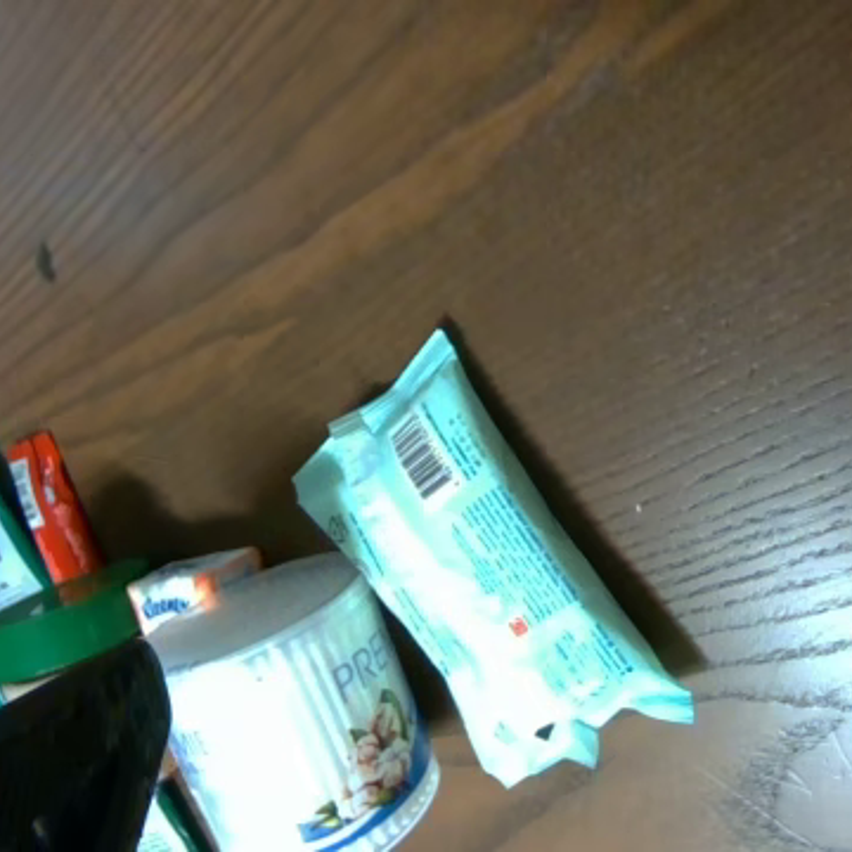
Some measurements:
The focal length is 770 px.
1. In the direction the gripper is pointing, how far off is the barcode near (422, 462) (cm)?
around 13.4 centimetres
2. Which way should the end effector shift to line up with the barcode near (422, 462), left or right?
left
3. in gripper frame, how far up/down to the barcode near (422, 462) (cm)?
down 3.6 centimetres
